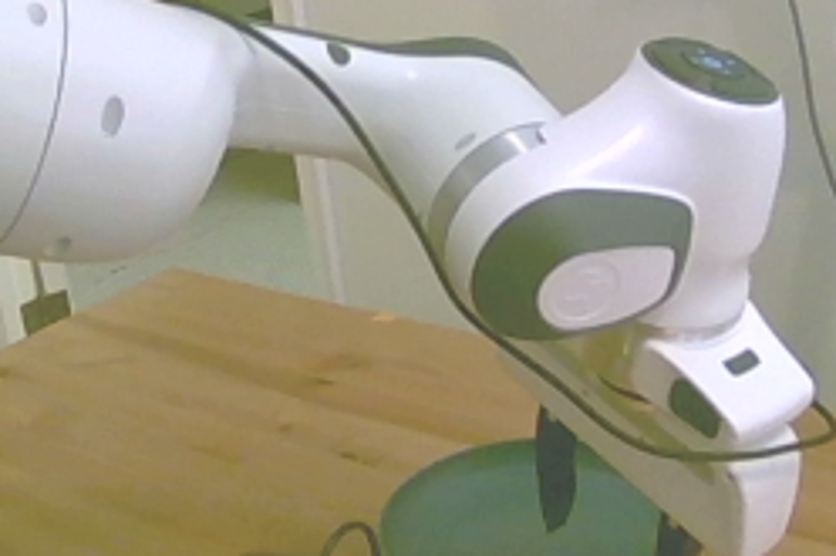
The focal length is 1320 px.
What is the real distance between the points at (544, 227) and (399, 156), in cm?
10.3
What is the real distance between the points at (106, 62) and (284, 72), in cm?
16.2
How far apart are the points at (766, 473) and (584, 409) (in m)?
0.122
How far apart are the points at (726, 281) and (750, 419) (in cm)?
6.7
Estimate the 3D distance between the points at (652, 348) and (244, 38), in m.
0.258
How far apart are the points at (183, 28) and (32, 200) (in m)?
0.090
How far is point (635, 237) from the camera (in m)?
0.584
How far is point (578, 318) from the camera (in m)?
0.598
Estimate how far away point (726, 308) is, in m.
0.656
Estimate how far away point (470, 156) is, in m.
0.613
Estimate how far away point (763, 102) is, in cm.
60.3
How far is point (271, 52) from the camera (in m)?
0.605
